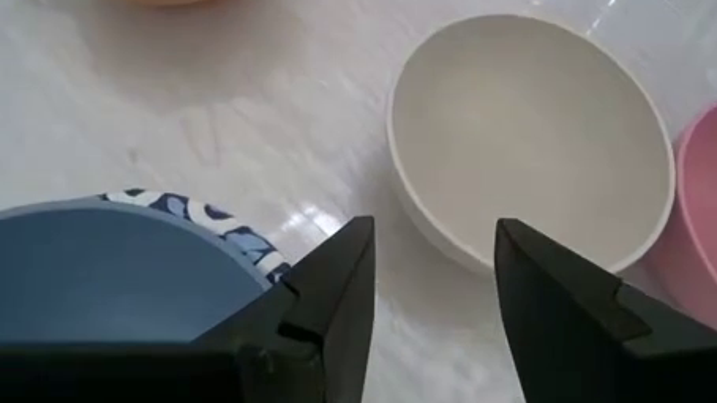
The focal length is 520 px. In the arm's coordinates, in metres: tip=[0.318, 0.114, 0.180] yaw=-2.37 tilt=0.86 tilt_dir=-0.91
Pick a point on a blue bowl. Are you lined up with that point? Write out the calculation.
Blue bowl: pixel (48, 285)
Where the gripper would land if it went straight down: (353, 355)
Error right in the picture ≈ -0.132 m
Error up in the picture ≈ 0.016 m
Picture right, in the arm's axes = (cos(yaw), sin(yaw)) = (cos(-2.37), sin(-2.37)) = (-0.717, -0.697)
Picture up, in the arm's axes = (-sin(yaw), cos(yaw)) = (0.697, -0.717)
Move = error right × picture right + error up × picture up = -0.132 × (-0.717, -0.697) + 0.016 × (0.697, -0.717) = (0.106, 0.081) m
Target = tip + move = (0.318, 0.114) + (0.106, 0.081) = (0.424, 0.195) m
Length of the move = √(0.106² + 0.081²) = 0.133 m
Lined up (within 0.02 m)? 0.133 ≥ 0.02, so no
